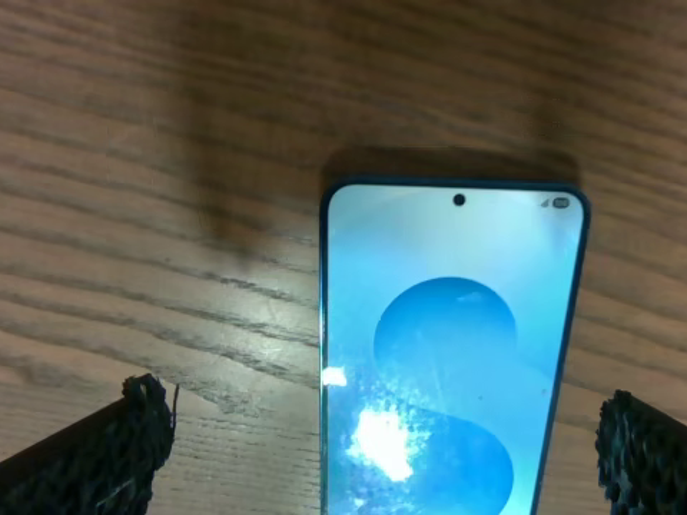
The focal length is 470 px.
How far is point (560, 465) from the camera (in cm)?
16.8
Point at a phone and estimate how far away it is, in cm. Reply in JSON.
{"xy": [452, 256], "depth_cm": 12.9}
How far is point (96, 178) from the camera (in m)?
0.129
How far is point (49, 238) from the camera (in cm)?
13.3
